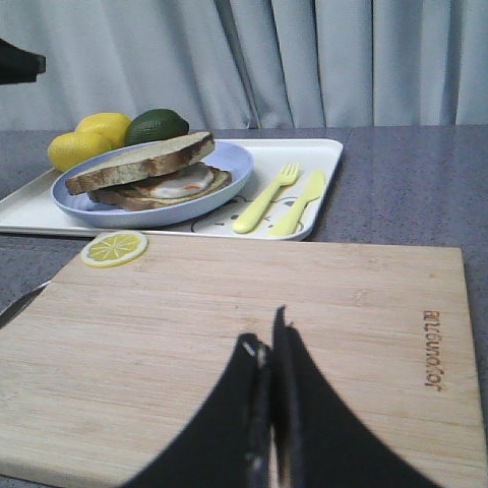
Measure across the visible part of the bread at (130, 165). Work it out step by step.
Actual size: about 16.5 cm
Edge pixels: (65, 183), (213, 144)
Apparent size = sqrt((213 - 65)^2 + (183 - 144)^2) = 153 px
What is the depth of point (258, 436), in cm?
7.5
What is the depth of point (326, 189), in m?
0.52
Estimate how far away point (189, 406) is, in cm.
28.2
